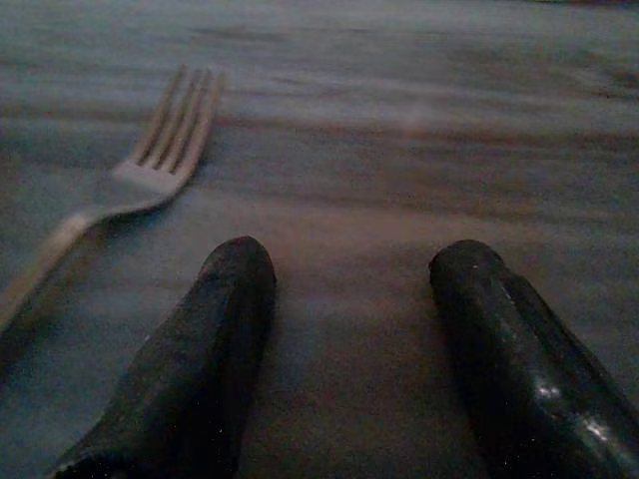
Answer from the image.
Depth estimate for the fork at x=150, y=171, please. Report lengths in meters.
0.128 meters
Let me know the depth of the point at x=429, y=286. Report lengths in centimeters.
10.4 centimeters
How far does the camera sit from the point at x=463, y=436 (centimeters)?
7.8 centimeters
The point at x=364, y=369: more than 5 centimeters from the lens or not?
yes
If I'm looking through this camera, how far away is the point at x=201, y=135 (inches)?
5.6 inches
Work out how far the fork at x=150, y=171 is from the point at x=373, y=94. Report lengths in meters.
0.090 meters
